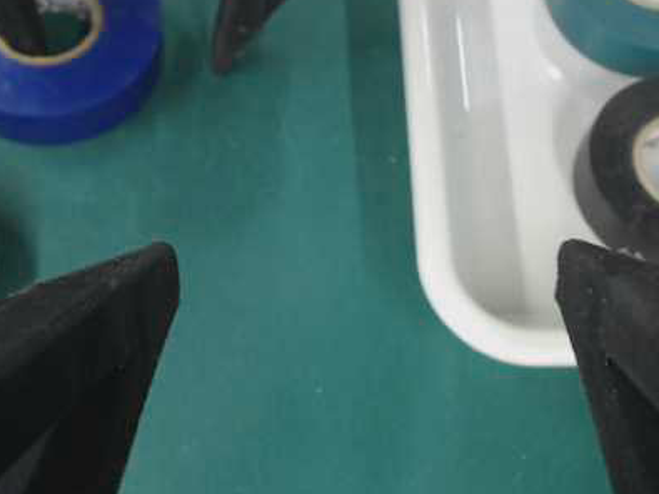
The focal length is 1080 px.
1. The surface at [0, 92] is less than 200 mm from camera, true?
No.
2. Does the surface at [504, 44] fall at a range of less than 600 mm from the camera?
Yes.
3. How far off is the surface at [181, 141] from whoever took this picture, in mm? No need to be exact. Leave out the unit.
358
